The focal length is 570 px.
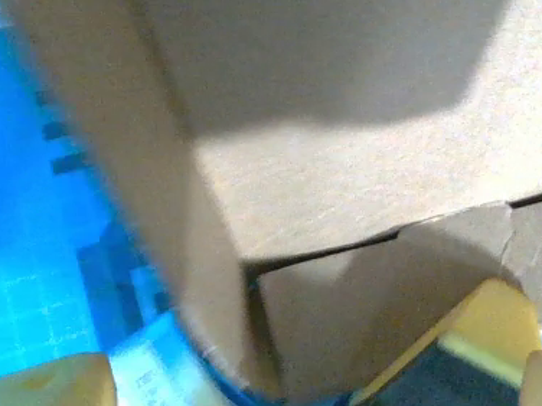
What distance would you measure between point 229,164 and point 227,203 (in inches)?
0.58

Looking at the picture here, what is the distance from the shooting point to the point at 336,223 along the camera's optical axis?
0.163 m

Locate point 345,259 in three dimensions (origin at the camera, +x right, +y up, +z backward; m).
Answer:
(0.023, -0.018, -0.177)

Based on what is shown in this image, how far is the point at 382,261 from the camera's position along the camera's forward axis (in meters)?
0.177

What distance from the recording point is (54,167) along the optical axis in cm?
67.0

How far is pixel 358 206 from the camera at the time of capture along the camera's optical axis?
0.520ft

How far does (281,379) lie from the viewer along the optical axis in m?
0.174

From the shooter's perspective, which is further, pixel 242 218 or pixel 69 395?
pixel 242 218

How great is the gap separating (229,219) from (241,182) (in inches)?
0.58

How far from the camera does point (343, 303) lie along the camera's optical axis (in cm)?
17.6

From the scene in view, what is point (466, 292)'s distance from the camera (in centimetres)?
17.6

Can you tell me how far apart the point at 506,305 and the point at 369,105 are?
8.5 cm

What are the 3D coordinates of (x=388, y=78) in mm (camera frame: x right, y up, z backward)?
(25, 26, -116)

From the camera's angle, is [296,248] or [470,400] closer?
[470,400]

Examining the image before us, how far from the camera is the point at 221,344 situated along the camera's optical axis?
0.131 meters

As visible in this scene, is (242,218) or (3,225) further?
(3,225)

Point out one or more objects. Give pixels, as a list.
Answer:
- paper box (423, 39)
